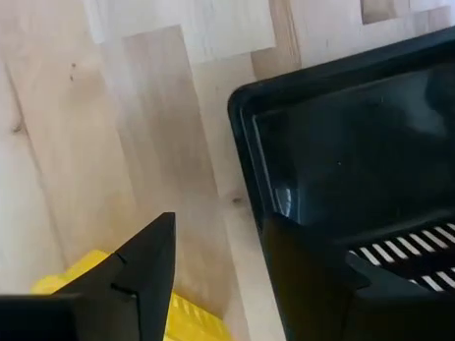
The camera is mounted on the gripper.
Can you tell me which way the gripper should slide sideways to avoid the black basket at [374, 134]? Left.
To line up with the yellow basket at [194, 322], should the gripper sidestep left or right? Left.
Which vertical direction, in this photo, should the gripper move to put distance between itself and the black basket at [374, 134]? Down.
